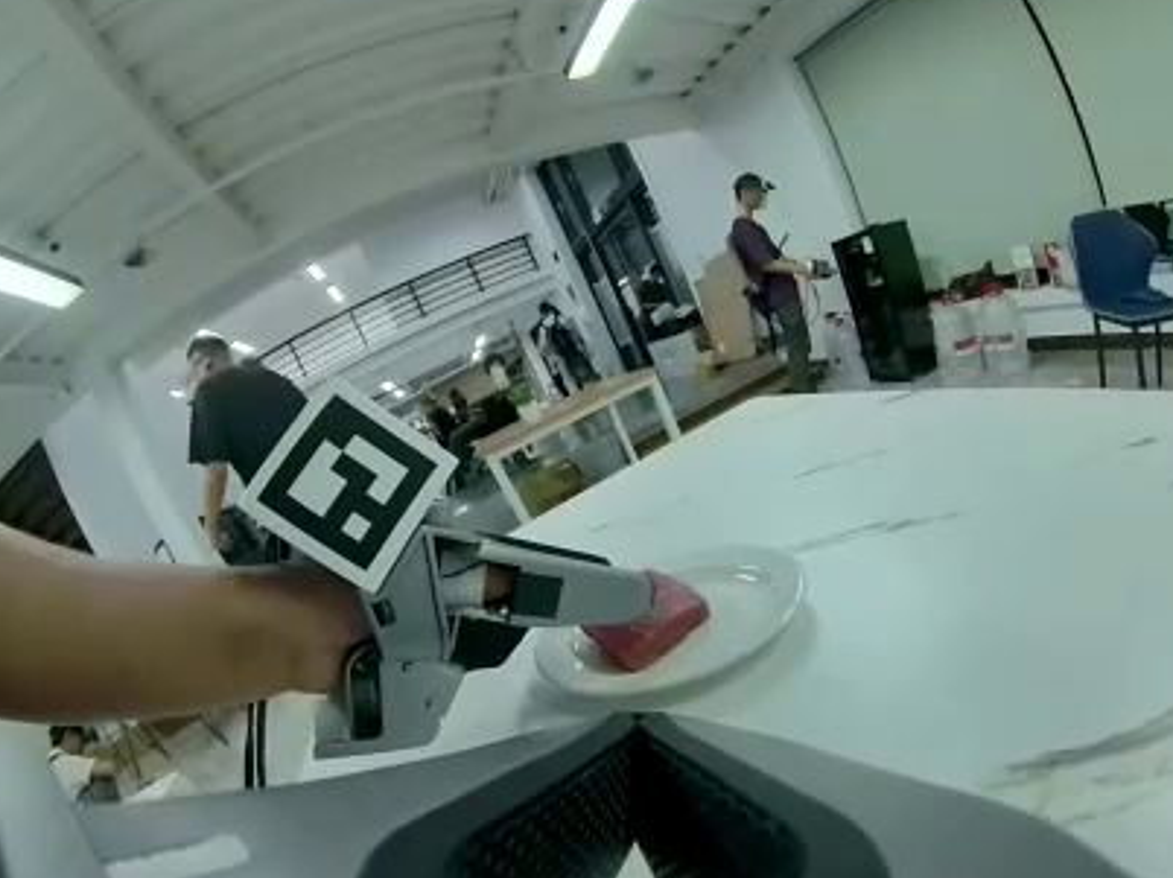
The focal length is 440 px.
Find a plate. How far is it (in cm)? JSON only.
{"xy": [763, 599], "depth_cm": 25.2}
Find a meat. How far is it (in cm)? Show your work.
Location: (657, 625)
Opposite edges: (605, 658), (690, 588)
Span in the image = √((690 − 605)² + (658 − 588)²) = 110 px
Actual span ≈ 6.3 cm
Depth = focal length × actual span ÷ span in the image = 440 × 6.3 ÷ 110 = 25.2 cm
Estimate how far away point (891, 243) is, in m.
2.54
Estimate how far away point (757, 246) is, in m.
2.87
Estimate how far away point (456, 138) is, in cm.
268.5
